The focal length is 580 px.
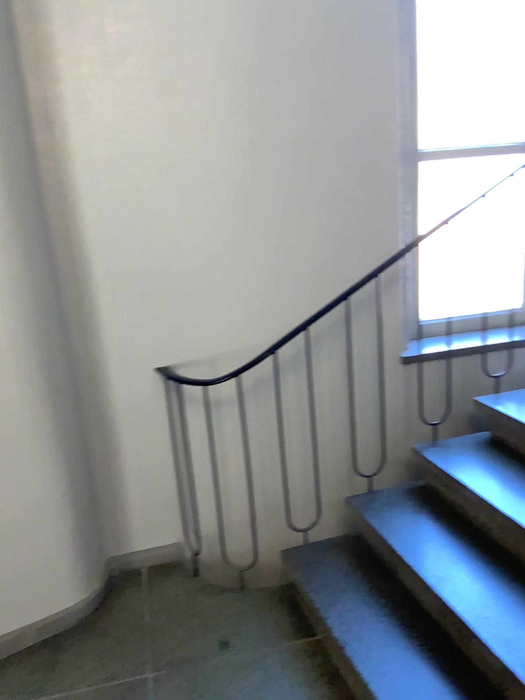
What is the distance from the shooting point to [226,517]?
8.91 feet

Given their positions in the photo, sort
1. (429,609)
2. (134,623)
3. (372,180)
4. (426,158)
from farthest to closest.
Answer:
(426,158), (372,180), (134,623), (429,609)

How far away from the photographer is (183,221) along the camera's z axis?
2369mm

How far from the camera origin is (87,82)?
2170 mm

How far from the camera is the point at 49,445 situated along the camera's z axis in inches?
86.7

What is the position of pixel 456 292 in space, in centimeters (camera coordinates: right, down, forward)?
(100, -25, 299)

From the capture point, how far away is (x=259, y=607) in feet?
7.55

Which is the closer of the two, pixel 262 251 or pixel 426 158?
pixel 262 251

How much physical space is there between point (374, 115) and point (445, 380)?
127cm

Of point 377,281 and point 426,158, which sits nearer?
point 377,281

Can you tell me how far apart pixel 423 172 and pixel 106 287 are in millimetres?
1605

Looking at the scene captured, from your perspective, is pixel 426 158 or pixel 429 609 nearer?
pixel 429 609

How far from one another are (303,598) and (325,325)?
1.13 meters

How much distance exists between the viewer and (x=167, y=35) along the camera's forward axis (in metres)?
2.21

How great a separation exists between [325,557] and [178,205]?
5.08 ft

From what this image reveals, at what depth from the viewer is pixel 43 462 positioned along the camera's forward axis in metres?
2.19

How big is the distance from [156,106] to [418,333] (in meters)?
1.58

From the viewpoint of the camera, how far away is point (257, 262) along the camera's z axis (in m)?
2.48

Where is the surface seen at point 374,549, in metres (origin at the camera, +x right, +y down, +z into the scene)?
(0.42, 0.76, 2.14)

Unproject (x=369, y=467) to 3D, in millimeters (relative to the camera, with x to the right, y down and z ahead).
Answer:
(520, 604, 2812)

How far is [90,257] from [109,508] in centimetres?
108

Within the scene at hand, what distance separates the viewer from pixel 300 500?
109 inches

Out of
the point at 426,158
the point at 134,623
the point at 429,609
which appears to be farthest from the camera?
the point at 426,158
